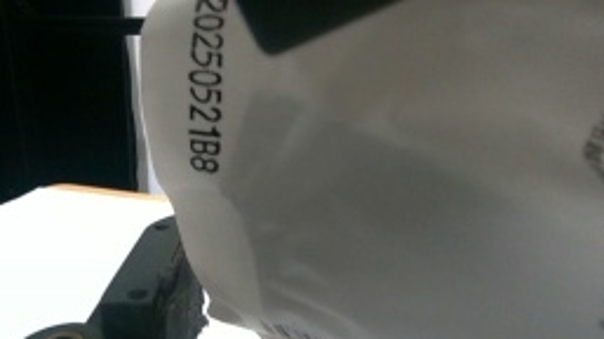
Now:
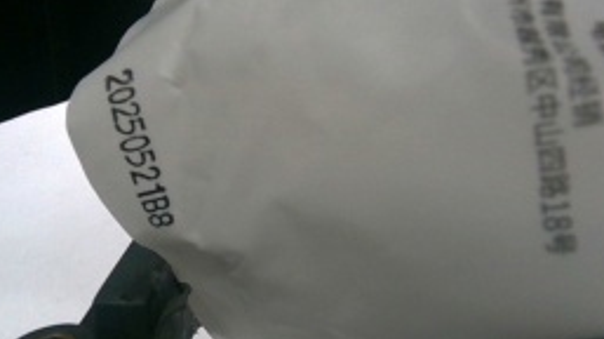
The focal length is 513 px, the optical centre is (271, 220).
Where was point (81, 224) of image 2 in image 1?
hidden
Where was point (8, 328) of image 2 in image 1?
out of view
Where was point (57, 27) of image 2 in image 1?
[25, 100]
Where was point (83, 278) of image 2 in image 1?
out of view
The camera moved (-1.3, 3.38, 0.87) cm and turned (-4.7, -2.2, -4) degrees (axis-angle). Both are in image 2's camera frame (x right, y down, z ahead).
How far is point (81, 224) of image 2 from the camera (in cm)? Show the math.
In image 1: hidden, so can't triangulate
Depth ≈ 30.8 cm
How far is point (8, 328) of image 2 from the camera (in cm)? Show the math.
In image 1: out of view, so can't triangulate
Depth ≈ 22.4 cm
